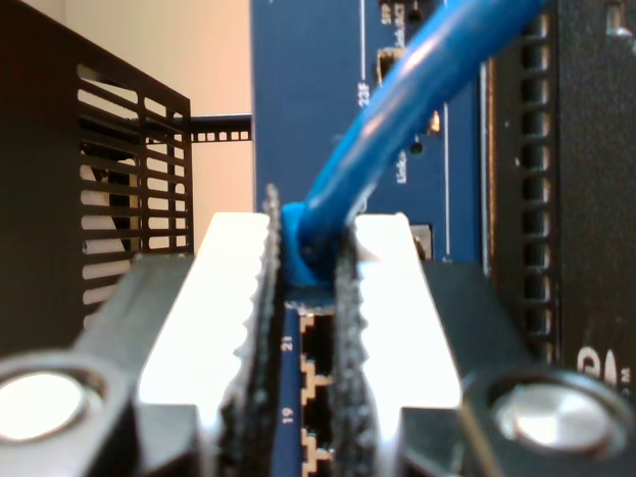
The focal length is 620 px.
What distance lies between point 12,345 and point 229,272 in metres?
0.263

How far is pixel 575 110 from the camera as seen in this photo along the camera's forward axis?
0.107 m

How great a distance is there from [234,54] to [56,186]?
195.7 cm

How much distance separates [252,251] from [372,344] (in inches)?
1.16

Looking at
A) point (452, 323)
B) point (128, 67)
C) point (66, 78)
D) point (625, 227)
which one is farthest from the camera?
point (128, 67)

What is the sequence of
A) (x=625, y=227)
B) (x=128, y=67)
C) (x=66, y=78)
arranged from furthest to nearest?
(x=128, y=67)
(x=66, y=78)
(x=625, y=227)

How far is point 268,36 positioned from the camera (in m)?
0.125

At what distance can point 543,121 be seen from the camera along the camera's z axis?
108mm

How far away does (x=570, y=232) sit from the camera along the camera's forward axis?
107 mm

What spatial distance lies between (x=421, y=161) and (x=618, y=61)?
0.038m

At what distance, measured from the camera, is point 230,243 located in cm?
9.8

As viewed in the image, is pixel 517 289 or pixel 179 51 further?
pixel 179 51

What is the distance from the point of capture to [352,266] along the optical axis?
0.298ft

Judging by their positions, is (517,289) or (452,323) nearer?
(452,323)

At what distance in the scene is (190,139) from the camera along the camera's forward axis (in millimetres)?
600

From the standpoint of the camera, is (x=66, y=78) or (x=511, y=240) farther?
(x=66, y=78)

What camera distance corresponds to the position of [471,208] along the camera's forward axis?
0.120 metres

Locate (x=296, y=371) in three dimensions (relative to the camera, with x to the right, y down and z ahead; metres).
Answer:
(-0.004, 0.027, 0.125)

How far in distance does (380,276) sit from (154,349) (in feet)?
0.107

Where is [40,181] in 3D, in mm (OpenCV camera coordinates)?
(-147, -30, 334)

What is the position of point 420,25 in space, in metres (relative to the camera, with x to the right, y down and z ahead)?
(0.020, -0.042, 0.122)

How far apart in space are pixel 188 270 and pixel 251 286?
0.035 feet

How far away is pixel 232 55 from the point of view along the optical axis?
7.219 feet
